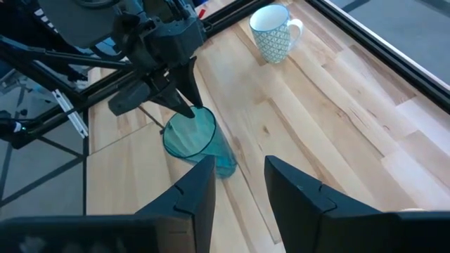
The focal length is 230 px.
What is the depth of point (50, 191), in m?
1.750
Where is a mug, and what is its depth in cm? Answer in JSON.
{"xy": [271, 23], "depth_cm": 50.2}
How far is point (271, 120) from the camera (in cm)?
48.9
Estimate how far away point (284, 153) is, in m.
0.446
